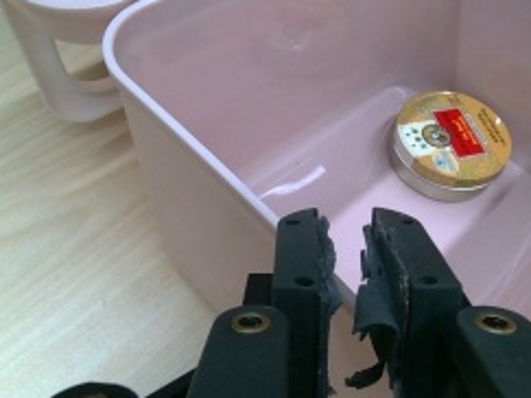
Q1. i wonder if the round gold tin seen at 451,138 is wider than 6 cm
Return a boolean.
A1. True

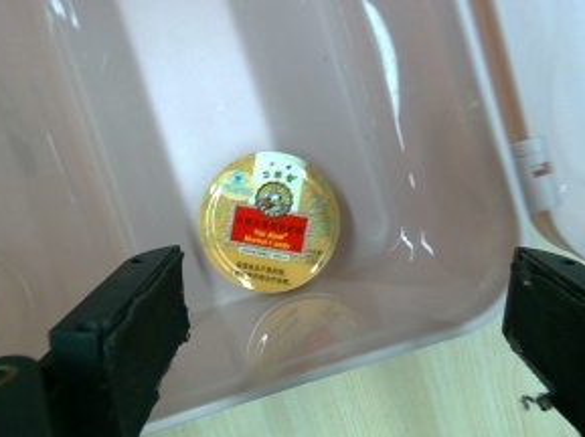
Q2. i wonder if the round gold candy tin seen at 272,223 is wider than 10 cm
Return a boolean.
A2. False

